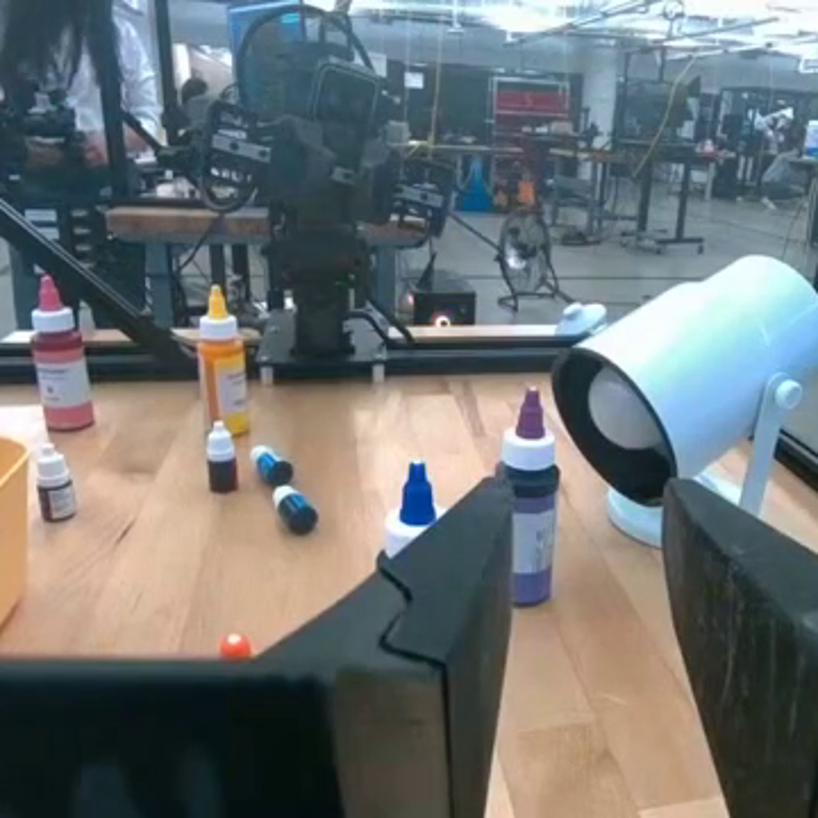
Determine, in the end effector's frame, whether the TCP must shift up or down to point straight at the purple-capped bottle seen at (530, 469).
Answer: down
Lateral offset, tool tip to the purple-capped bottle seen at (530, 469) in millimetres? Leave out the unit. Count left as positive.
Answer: +7
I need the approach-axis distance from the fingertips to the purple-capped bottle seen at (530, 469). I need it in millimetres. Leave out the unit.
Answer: 245
